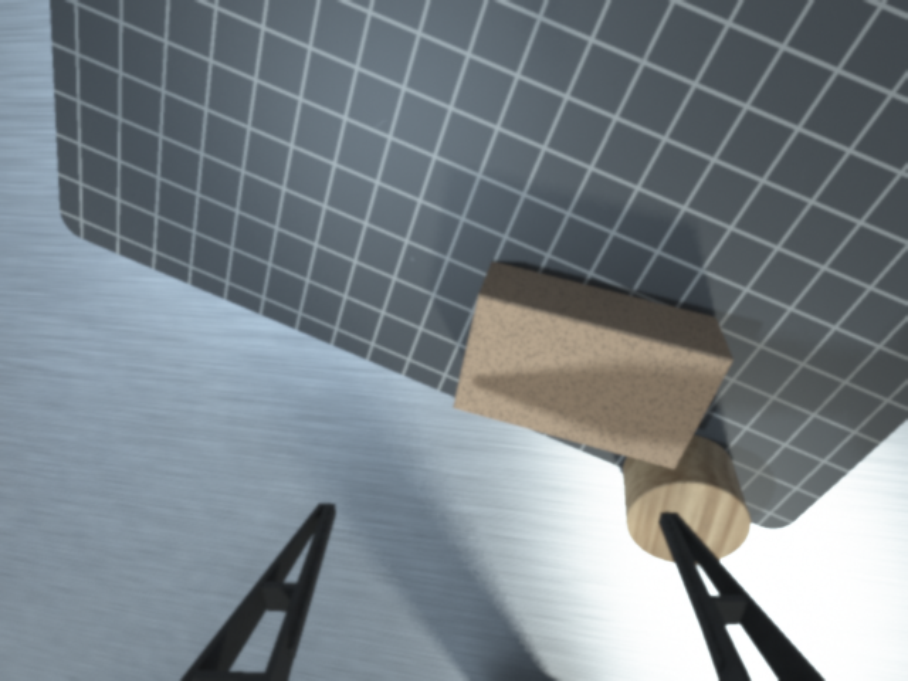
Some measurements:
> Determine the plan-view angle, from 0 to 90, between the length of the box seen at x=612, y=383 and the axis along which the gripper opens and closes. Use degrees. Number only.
10
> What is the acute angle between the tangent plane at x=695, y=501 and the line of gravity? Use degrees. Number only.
90
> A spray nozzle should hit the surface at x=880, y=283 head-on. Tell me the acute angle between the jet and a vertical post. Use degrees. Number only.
0
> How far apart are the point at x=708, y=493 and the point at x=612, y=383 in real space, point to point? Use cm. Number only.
7
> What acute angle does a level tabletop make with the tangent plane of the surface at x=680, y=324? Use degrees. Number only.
90
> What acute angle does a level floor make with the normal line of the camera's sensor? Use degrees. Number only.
58
